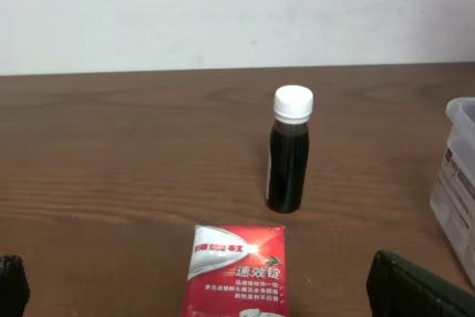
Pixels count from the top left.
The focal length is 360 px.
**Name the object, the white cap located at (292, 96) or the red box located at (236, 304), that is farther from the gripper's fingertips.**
The white cap

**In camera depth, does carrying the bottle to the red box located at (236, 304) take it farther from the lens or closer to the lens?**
Closer

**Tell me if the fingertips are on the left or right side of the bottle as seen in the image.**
Left

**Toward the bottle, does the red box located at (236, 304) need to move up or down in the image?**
Up

